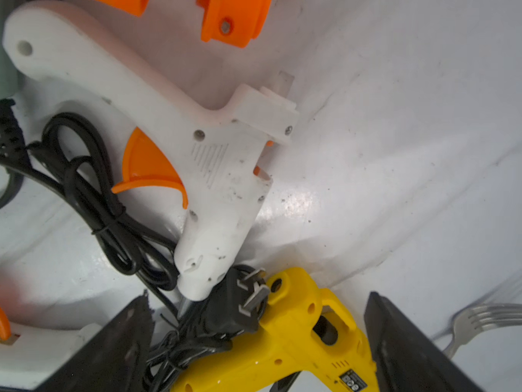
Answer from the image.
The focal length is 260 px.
Would a robot that believes the yellow glue gun at (308, 337) is further left than the white glue gun at (199, 150) in this view be mistaken?
[A] yes [B] no
A
If a tool must reach the white glue gun at (199, 150) from the side not facing the yellow glue gun at (308, 337), is that left or right, from the camera's view?
[A] right [B] left
B
Sweeping a ruler's edge top-to-bottom across the picture, which object does it meet first, the white glue gun at (199, 150) or the yellow glue gun at (308, 337)?
[A] the yellow glue gun [B] the white glue gun
B
